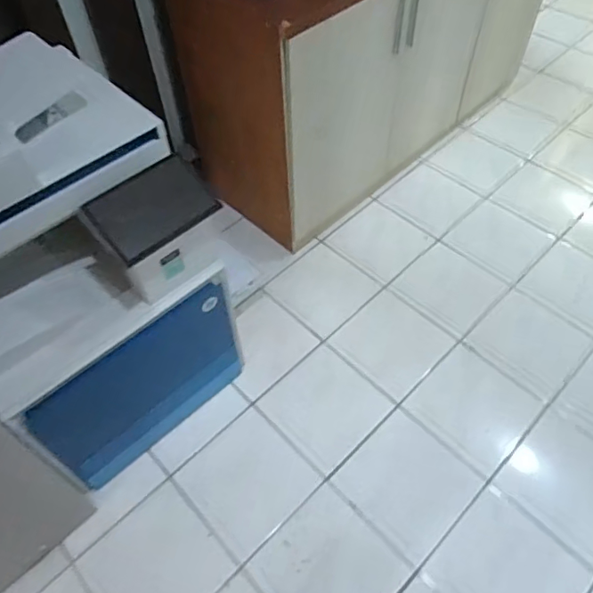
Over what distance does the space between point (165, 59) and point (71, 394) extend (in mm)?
1236

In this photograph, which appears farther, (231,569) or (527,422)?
(527,422)

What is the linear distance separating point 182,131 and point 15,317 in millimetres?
1111

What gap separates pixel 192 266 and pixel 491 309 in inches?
44.02

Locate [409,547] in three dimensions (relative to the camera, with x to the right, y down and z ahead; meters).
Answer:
(0.287, 0.639, 1.387)

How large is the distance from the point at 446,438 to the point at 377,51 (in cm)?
117.7

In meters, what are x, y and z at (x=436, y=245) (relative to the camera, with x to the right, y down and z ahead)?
(0.527, -0.195, 1.986)

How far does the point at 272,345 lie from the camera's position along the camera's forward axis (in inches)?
68.32

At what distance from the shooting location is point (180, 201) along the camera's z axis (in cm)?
110.4

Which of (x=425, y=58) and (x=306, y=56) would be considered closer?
(x=306, y=56)

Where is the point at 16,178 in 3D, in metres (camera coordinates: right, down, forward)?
(-0.523, -0.221, 0.958)

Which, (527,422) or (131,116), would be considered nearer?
(131,116)

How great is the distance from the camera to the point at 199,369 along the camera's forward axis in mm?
1471

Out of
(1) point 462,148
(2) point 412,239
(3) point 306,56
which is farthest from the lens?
(1) point 462,148

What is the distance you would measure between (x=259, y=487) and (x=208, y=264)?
0.671 meters

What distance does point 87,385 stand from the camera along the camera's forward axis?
1.202 metres

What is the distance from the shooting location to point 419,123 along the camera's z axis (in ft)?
6.795

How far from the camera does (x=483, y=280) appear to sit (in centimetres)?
190.2

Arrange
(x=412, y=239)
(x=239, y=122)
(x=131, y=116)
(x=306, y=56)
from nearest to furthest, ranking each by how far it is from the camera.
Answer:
(x=131, y=116) → (x=306, y=56) → (x=239, y=122) → (x=412, y=239)

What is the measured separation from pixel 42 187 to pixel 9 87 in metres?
0.296

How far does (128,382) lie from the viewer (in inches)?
51.27

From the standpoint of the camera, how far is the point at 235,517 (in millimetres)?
1455

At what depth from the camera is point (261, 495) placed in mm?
1486
